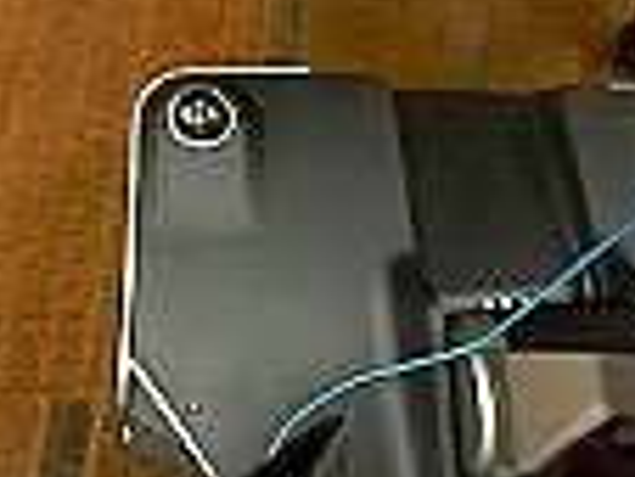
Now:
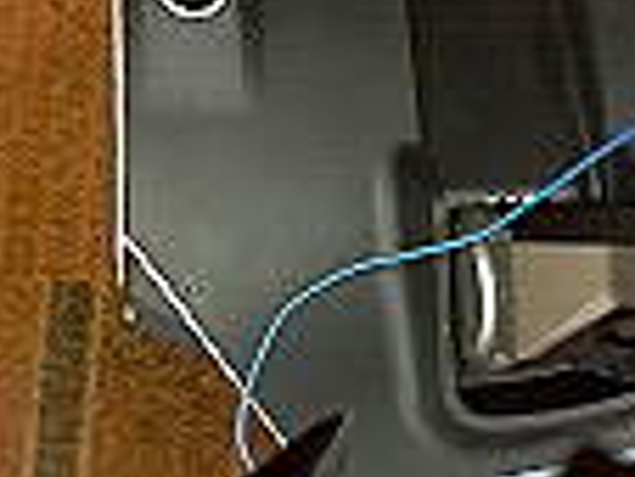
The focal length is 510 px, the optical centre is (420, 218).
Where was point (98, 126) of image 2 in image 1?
[108, 244]
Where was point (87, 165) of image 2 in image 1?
[94, 283]
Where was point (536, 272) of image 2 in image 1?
[531, 381]
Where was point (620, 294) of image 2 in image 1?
[613, 404]
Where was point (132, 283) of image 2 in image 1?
[133, 406]
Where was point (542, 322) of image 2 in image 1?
[540, 433]
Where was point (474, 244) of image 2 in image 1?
[469, 355]
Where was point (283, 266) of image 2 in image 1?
[283, 381]
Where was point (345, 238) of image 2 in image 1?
[344, 350]
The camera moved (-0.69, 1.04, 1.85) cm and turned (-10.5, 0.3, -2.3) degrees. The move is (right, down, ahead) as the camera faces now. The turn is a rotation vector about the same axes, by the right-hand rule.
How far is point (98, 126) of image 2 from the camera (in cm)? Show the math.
Same point in image 1: (108, 244)
Lens distortion: small
Corrected for the turn = (108, 244) rotated by (10.5, -0.3, 2.3) degrees = (102, 137)
Shift in y = 137 − 126 = 11 px
Pixels from centre = 137 − 218 = -81 px
Depth = (focal length × move down − pixels from centre × move ahead) ÷ shift = (510 × 1.04 − (-81) × 1.85) ÷ 11 = (530.4 − (-149.85)) ÷ 11 = 680.25 ÷ 11 = 61.8 cm
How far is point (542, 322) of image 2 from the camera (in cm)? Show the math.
Same point in image 1: (540, 433)
Lens distortion: small
Corrected for the turn = (540, 433) rotated by (10.5, -0.3, 2.3) degrees = (524, 334)
Shift in x = 524 − 542 = -18 px
Pixels from centre = 524 − 420 = 104 px
Depth = (focal length × move right − pixels from centre × move ahead) ÷ shift = (510 × (-0.69) − 104 × 1.85) ÷ (-18) = (-351.9 − 192.4) ÷ (-18) = -544.3 ÷ (-18) = 30.2 cm
